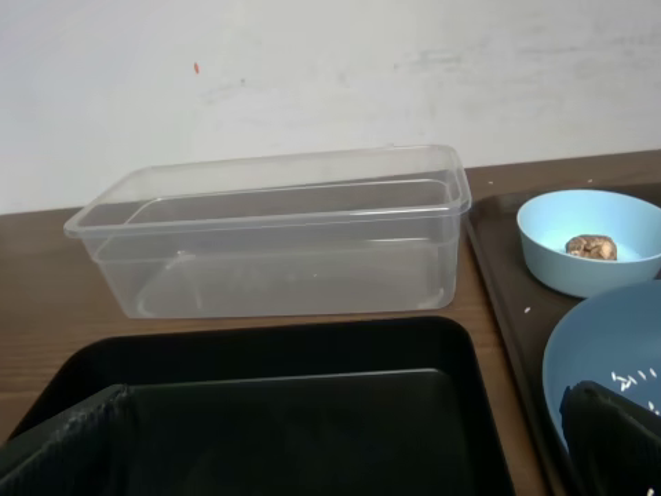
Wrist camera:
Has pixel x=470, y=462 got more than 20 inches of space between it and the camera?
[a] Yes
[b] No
b
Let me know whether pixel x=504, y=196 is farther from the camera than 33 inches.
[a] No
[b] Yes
a
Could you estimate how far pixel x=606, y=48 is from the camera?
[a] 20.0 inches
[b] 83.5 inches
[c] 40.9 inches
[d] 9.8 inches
a
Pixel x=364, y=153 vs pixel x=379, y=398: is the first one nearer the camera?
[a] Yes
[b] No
b
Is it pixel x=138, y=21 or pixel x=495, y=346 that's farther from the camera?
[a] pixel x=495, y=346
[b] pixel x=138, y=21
b
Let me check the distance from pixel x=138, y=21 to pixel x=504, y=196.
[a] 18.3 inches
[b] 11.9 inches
a
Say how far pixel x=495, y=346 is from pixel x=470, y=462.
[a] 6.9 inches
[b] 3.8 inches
b
